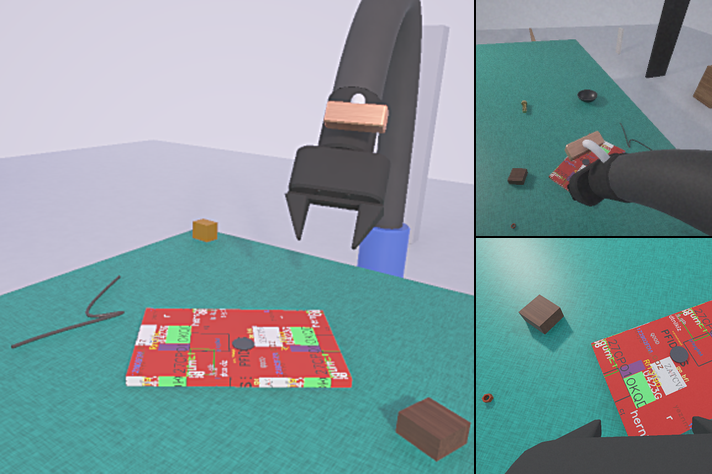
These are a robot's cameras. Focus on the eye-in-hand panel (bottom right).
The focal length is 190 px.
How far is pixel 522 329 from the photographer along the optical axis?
29.3cm

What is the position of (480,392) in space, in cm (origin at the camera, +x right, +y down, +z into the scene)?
(-13.9, 4.6, 25.9)

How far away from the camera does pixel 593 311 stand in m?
0.292

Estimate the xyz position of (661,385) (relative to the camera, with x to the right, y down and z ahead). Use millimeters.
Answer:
(83, 36, 220)

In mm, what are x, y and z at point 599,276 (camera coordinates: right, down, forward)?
(10, -138, 323)

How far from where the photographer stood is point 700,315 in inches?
10.02

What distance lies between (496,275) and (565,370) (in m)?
0.221

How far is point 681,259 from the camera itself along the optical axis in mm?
320

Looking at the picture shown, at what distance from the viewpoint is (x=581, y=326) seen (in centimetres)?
28.3

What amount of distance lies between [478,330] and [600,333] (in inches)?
7.00

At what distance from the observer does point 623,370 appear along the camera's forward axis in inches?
9.24

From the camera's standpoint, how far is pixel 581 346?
0.882 ft

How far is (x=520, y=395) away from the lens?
250 millimetres

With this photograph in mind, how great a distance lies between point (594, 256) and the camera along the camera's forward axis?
0.346 metres
